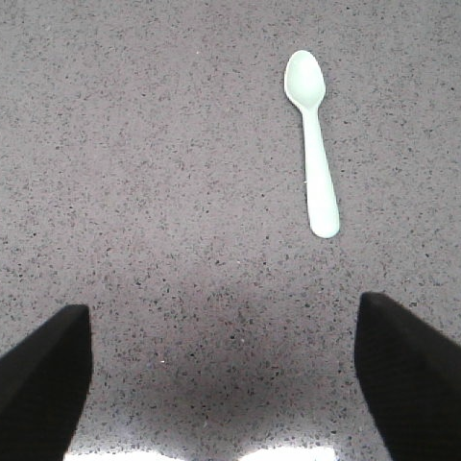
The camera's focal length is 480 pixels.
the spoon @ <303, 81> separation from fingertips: 12 in
